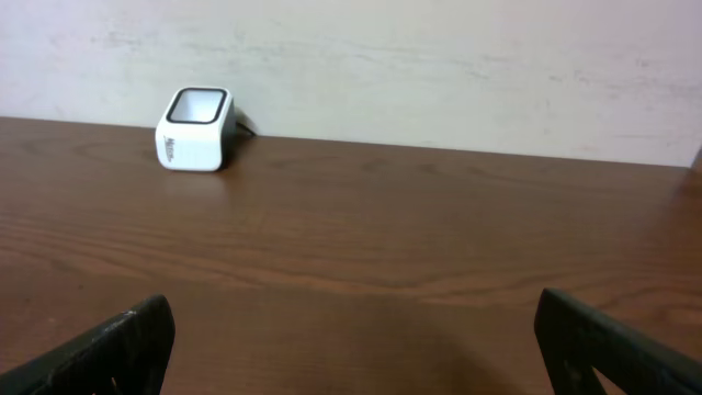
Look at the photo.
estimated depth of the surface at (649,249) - 388 mm
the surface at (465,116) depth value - 562 mm
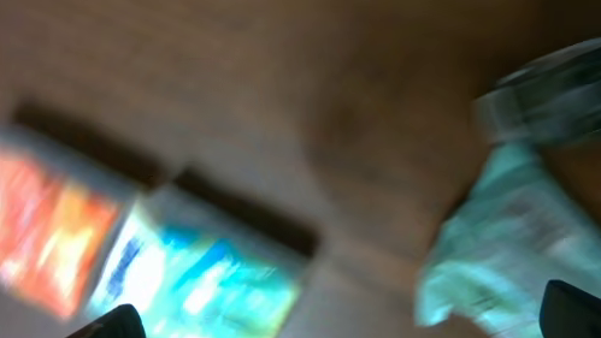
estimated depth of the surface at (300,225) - 173 mm
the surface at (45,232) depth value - 151 mm
